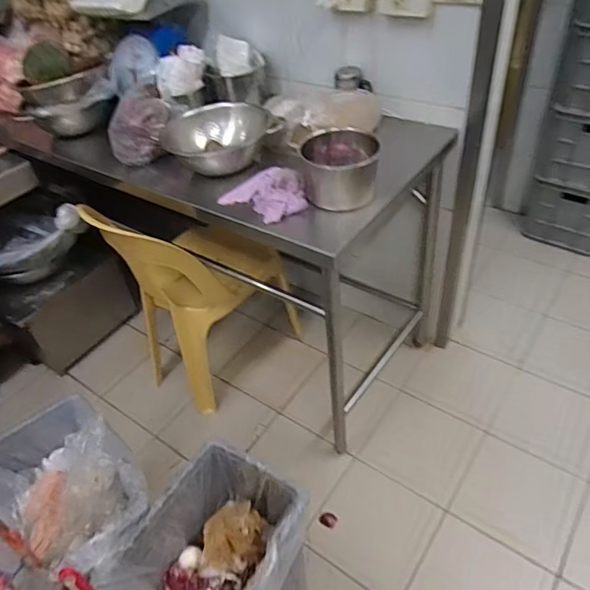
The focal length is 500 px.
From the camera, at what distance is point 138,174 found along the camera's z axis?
1368 millimetres

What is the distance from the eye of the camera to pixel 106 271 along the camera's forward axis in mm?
1914

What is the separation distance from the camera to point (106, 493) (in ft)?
3.35

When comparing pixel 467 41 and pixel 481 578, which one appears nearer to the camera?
pixel 467 41

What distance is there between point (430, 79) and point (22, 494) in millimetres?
1356

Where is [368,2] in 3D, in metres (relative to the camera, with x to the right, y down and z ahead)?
(0.176, -0.699, 1.200)

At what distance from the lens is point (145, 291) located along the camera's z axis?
5.170 ft

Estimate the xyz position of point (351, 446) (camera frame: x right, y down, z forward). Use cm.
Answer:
(17.7, 47.7, 157.9)

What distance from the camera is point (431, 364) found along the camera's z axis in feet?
5.99

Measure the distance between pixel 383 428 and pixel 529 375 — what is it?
1.829ft

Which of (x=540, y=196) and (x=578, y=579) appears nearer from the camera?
(x=578, y=579)

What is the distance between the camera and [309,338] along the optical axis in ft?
6.37

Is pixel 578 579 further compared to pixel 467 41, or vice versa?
pixel 578 579

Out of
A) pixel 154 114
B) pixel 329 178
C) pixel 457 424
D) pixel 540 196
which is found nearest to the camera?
pixel 329 178

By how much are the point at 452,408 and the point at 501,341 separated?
1.220ft

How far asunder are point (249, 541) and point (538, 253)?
1794mm

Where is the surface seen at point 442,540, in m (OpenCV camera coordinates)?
(0.405, 0.676, 1.382)

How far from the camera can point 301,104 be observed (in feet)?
4.16

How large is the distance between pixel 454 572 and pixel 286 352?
880 mm

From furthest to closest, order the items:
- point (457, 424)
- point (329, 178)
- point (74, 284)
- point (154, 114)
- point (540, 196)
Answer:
point (540, 196) → point (74, 284) → point (457, 424) → point (154, 114) → point (329, 178)

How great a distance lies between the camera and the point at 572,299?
6.507 feet

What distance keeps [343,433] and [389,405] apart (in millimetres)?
232

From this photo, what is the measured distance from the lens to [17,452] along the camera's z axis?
115.9 cm
